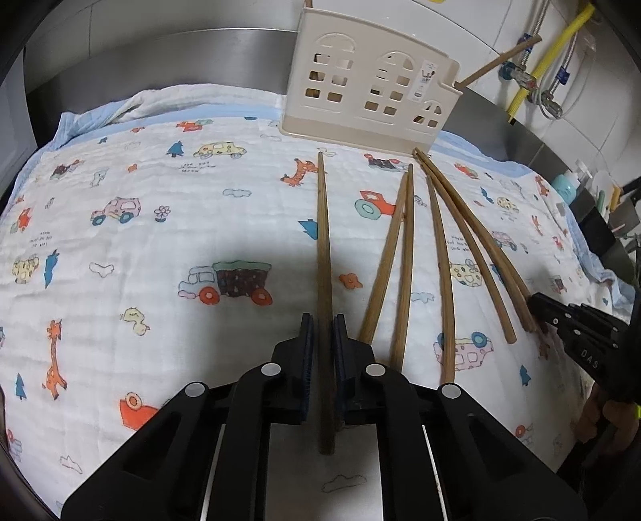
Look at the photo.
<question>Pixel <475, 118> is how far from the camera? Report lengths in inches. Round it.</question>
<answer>14in.</answer>
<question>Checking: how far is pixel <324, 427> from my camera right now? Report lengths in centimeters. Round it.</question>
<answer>10cm.</answer>
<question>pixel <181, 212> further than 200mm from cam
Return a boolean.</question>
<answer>False</answer>
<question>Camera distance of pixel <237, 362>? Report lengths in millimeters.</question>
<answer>107mm.</answer>
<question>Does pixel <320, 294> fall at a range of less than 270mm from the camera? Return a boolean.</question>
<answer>True</answer>
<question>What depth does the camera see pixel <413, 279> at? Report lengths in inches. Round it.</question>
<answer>6in.</answer>
